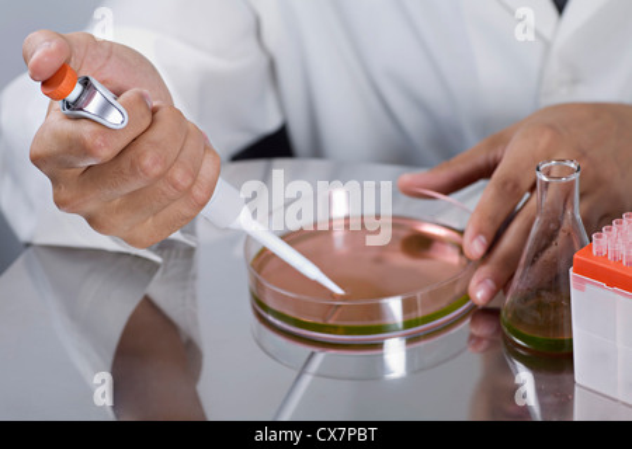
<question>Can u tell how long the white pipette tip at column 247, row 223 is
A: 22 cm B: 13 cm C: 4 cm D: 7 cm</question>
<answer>D</answer>
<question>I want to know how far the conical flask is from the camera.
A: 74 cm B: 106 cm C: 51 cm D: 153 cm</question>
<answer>C</answer>
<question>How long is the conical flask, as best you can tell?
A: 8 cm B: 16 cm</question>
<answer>A</answer>
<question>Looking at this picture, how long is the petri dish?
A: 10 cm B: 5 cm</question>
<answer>A</answer>
